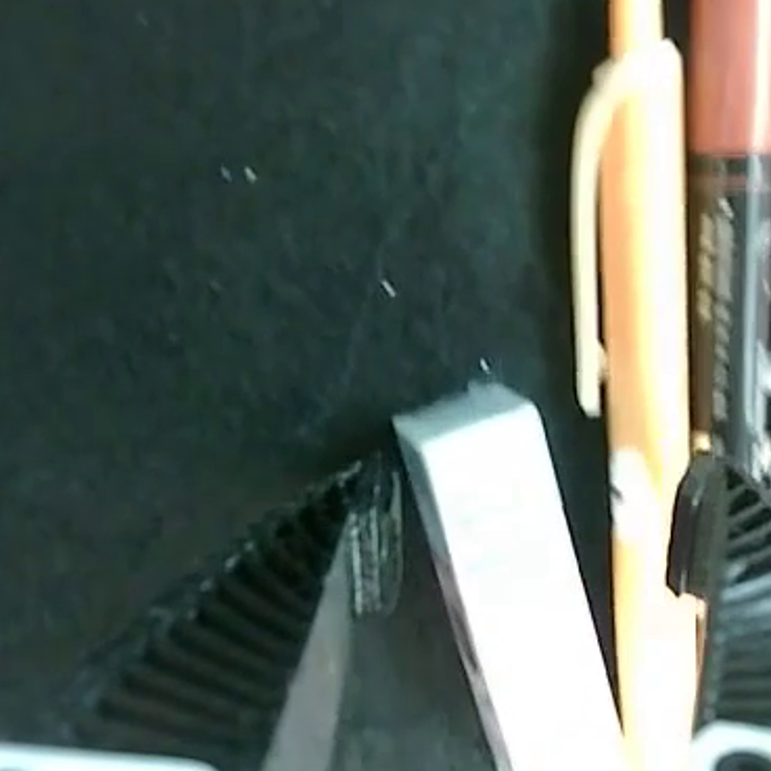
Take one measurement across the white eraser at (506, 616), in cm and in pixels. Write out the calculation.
Real size ≈ 1.9 cm
Endpoints: (456, 630), (585, 594)
Size in pixels = √((585 - 456)² + (630 - 594)²) = 134 px
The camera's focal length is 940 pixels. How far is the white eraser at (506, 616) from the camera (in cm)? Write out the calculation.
Distance = focal length · real size / size in pixels = 940 · 1.9 / 134 = 13.3 cm
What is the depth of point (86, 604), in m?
0.130
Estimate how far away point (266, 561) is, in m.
0.107
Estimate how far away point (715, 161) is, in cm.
14.2
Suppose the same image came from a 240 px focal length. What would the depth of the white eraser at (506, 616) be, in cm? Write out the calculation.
Distance = focal length · real size / size in pixels = 240 · 1.9 / 134 = 3.4 cm
